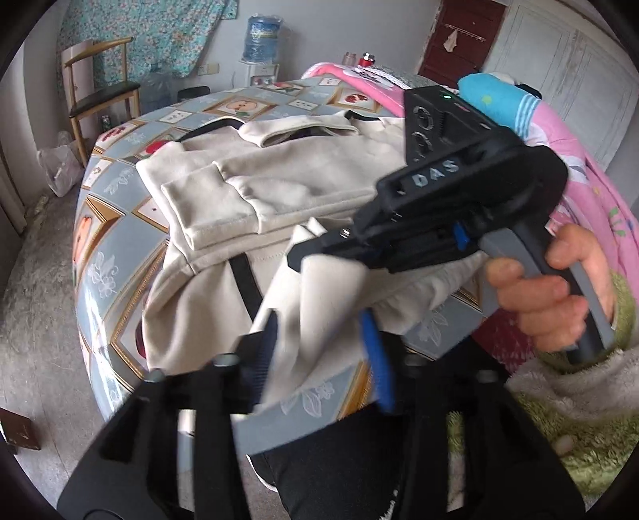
1. From this vantage point, how far off is the spot at pixel (153,251) (mm)? Just the number.
200
2. How much more distant than the spot at pixel (151,321) is the spot at pixel (149,289) (mm)? Just the number.
24
3. If I'm looking through this camera, how far away is the spot at pixel (276,123) (mm)? Just the number.
340
4. How far does the spot at pixel (299,389) lie from the point of view of this shot (mm)? Just the number.
160
5. Please determine whether the spot at pixel (396,63) is closer to the camera than the spot at pixel (213,233).
No.
